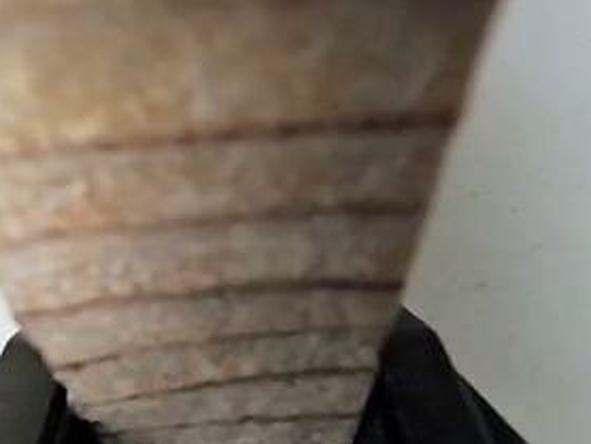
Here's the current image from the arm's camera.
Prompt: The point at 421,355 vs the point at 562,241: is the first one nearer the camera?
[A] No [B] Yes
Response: [B]

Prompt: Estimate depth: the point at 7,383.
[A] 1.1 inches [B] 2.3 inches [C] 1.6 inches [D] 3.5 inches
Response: [B]

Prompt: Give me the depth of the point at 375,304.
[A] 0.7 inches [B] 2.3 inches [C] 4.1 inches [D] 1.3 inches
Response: [B]

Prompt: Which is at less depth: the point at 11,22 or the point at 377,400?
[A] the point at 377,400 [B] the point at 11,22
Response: [B]

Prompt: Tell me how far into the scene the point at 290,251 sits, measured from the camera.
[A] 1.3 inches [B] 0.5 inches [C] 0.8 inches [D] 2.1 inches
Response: [D]

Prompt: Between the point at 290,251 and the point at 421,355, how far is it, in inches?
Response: 0.9 inches

